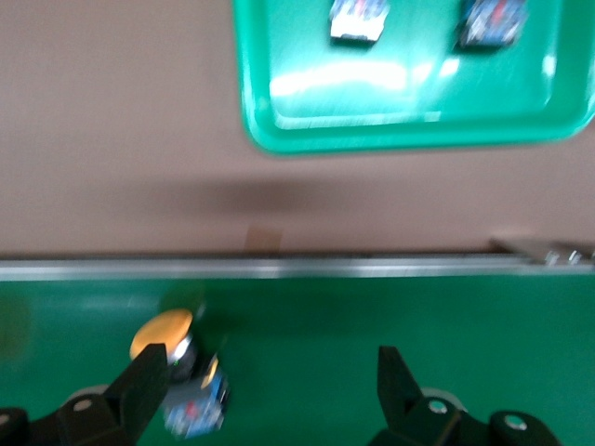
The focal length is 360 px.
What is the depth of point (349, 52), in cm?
26.8
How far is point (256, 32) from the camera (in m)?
0.256
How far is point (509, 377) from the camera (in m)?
0.250
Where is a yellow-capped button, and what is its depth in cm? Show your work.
Location: (168, 329)
Edge pixels: (135, 336), (187, 330)
Apparent size = sqrt((187 - 135)**2 + (336 - 330)**2) = 52 px
Real size ~ 3.7 cm
Distance = focal length * real size / apparent size = 360 * 3.7 / 52 = 25.6 cm
